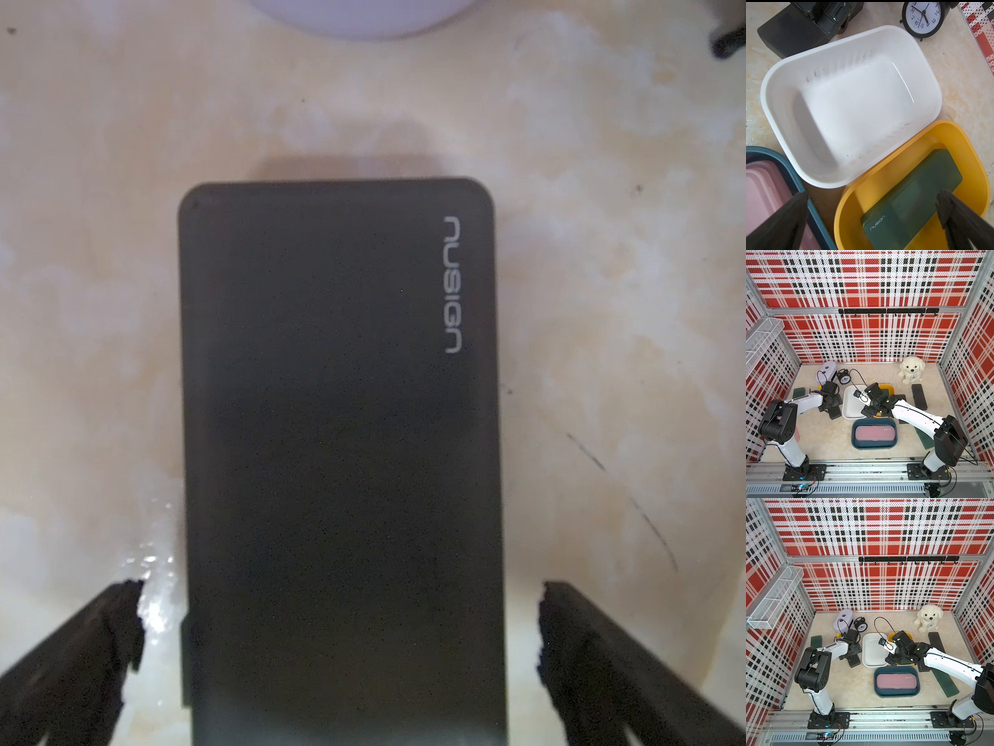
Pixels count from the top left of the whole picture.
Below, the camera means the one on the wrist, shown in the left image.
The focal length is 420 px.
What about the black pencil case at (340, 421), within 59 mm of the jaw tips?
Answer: yep
